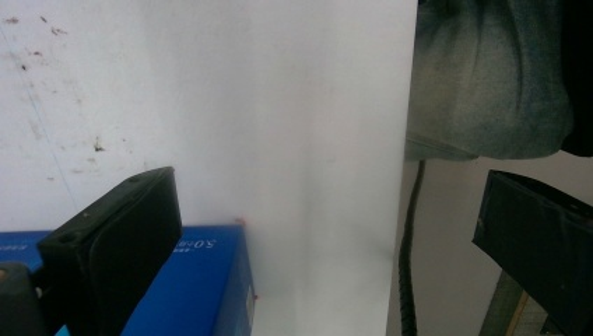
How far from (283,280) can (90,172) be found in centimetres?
20.6

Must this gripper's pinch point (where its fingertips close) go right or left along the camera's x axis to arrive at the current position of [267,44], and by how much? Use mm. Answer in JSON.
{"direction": "left", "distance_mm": 31}

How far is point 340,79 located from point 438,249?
0.995 m

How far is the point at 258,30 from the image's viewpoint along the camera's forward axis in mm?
217

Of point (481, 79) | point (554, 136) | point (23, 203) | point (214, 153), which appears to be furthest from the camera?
point (554, 136)

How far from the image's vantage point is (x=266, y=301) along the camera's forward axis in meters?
0.322

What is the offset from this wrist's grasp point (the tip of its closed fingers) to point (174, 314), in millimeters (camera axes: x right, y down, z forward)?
(-88, 85, 79)

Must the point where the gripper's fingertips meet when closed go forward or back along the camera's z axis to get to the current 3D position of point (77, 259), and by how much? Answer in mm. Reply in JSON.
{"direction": "back", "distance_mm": 59}

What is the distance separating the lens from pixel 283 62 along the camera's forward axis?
0.226 m

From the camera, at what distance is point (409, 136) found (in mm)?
352

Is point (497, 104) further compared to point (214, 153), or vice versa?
point (497, 104)

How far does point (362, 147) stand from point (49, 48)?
9.86 inches

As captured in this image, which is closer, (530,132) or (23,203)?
(23,203)

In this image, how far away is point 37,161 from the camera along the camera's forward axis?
10.24 inches

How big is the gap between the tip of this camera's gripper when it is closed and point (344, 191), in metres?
0.160

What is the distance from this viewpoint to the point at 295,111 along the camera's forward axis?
0.241m

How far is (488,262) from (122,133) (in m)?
1.214

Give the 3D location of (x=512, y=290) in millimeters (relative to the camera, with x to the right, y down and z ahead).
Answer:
(795, 450, 1109)

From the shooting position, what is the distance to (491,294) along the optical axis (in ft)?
3.674

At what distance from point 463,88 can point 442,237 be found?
32.69 inches

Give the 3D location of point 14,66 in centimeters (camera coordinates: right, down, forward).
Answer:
(-21.4, -7.7, 22.9)

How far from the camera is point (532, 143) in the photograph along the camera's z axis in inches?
13.89

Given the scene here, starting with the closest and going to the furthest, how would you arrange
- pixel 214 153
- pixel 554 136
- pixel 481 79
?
pixel 214 153, pixel 481 79, pixel 554 136

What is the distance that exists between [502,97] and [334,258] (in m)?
0.245

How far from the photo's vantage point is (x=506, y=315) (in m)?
1.157

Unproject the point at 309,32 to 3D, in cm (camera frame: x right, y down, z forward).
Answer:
(0.9, -9.7, 21.8)

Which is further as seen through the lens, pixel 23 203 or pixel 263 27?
pixel 23 203
